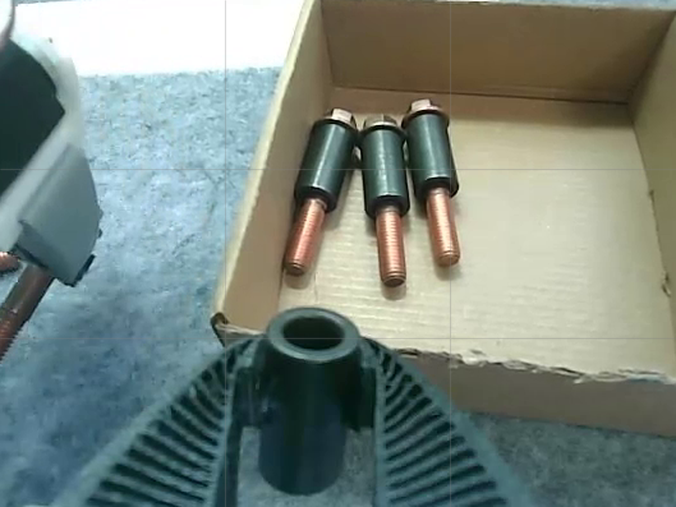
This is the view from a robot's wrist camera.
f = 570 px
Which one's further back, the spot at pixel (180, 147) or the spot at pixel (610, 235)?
the spot at pixel (180, 147)
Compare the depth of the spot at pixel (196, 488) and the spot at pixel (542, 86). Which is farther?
the spot at pixel (542, 86)
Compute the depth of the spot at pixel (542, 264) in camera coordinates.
0.220 m
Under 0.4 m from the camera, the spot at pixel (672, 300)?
yep
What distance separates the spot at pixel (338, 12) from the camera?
0.244 m
